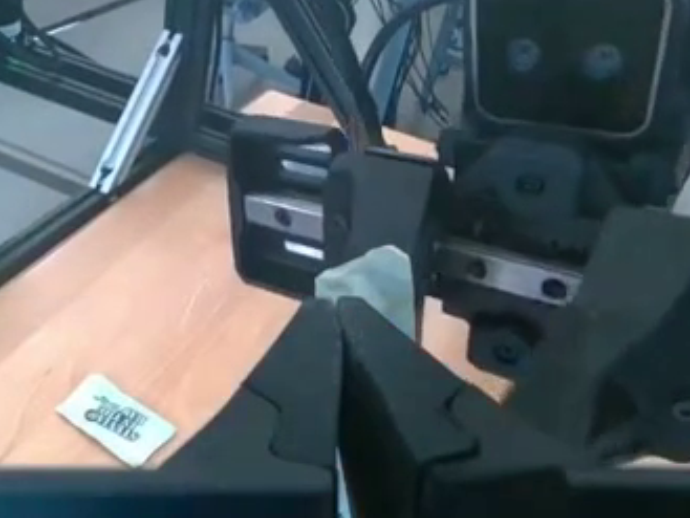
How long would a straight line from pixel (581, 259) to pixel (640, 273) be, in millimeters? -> About 34 millimeters.
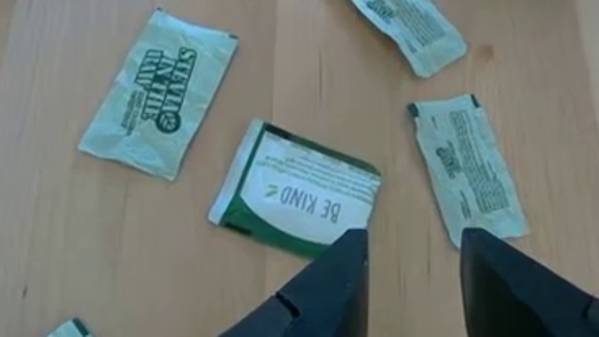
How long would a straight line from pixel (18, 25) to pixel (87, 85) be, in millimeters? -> About 34 millimeters.
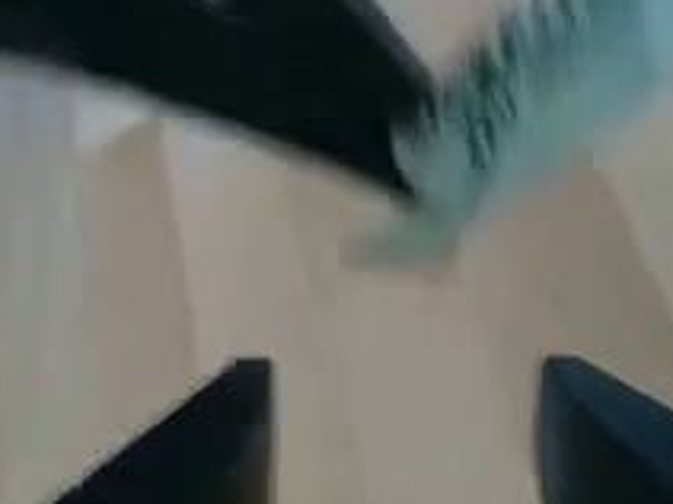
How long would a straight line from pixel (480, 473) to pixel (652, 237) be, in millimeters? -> About 75 millimeters.
